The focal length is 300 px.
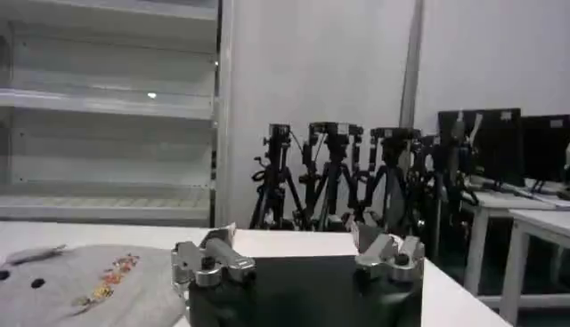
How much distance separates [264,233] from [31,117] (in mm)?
1263

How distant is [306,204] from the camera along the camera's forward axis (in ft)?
4.12

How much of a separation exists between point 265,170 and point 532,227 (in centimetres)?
100.1

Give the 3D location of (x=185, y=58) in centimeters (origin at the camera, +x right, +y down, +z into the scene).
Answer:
(-48.2, -52.0, 137.6)

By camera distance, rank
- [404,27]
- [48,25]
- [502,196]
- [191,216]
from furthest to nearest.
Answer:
[404,27] > [502,196] > [48,25] > [191,216]

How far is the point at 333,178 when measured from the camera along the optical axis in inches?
49.86

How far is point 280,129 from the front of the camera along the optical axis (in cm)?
111.0

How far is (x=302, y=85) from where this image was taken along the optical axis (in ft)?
5.49

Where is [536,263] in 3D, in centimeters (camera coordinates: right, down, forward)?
(166.7, 63.4, 196.1)

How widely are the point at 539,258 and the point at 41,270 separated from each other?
2578 millimetres

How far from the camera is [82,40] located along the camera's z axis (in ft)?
4.22

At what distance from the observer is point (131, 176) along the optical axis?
136.7 centimetres

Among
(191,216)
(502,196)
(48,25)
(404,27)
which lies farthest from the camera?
(404,27)

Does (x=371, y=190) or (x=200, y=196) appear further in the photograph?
(x=371, y=190)

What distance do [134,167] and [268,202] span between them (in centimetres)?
68.4

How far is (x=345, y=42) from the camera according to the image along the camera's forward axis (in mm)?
1692

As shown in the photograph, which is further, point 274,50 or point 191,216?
point 274,50

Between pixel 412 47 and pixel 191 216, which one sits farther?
pixel 412 47

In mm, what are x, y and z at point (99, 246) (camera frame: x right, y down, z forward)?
(-370, 151, 572)

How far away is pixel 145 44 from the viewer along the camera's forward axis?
52.44 inches

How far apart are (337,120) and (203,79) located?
0.79 meters

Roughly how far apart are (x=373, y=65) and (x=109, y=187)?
1.53m

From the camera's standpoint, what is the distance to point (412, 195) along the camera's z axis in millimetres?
1266
